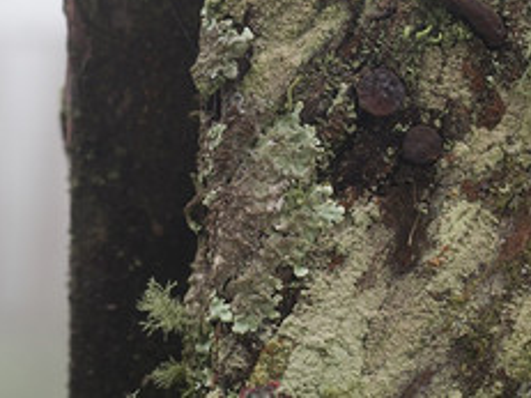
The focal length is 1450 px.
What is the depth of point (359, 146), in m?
0.38
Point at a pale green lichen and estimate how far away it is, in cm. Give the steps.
Location: (288, 222)
Opposite edges: (251, 332), (299, 106)
Span in pixels = √((299 − 251)² + (332 − 106)²) = 231 px
Actual span ≈ 6.0 cm
Distance from the camera = focal length × actual span ÷ span in pixels = 1450 × 6.0 ÷ 231 = 37.7 cm
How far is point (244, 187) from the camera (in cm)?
38.2
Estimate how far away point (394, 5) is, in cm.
38.7
